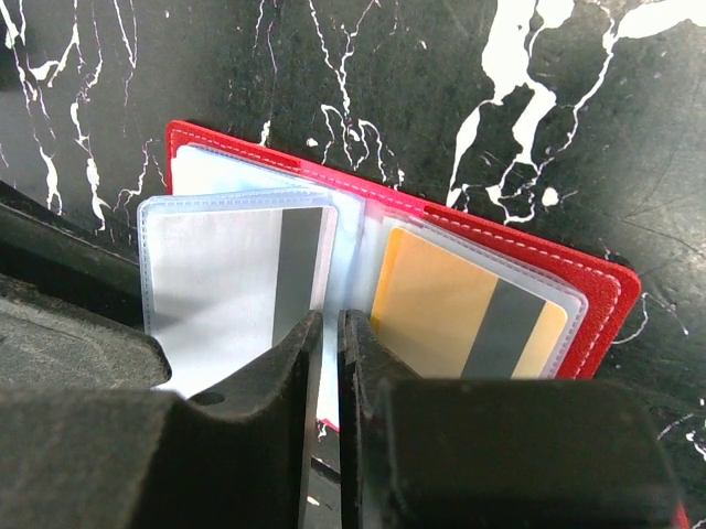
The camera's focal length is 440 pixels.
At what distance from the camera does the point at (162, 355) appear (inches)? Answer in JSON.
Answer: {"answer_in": 4.2}
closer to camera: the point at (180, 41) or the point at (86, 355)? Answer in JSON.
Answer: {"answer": "point at (86, 355)"}
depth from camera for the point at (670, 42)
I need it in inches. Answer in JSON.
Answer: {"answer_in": 3.5}
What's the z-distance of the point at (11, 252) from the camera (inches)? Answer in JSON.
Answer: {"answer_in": 4.7}
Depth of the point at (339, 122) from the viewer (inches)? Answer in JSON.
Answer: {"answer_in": 5.1}
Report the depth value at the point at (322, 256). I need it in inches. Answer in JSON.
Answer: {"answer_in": 5.6}
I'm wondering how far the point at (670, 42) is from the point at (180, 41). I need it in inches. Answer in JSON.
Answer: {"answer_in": 5.5}
